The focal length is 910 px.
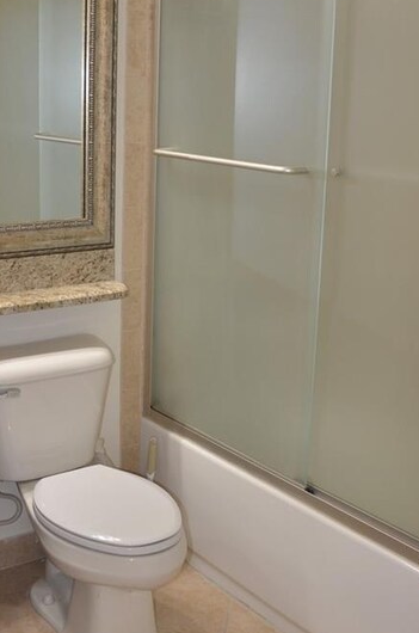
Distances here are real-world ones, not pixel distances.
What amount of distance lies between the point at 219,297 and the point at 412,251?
747 millimetres

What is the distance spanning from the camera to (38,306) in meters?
2.50

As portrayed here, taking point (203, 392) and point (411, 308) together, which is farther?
point (203, 392)

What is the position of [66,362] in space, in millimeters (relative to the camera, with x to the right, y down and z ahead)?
(-390, 124, 2477)

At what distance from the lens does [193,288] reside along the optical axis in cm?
279

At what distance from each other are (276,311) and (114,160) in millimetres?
686

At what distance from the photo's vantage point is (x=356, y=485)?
2.32 m

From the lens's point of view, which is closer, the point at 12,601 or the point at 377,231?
the point at 377,231

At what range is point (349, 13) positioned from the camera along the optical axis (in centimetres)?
217

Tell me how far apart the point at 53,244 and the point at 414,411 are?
1143mm

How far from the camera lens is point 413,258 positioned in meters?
2.11

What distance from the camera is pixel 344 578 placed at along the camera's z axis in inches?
90.2

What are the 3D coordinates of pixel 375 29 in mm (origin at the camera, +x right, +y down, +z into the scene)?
(389, -673, 2112)

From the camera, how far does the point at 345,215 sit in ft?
7.40

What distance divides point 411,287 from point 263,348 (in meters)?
0.57

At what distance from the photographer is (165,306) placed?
2.89 metres

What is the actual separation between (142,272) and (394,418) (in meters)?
1.01

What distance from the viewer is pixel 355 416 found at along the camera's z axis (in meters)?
2.33

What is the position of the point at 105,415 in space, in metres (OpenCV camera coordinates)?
(-0.33, 0.31, 2.90)

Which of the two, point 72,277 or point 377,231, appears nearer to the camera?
point 377,231

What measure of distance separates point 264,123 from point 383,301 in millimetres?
610
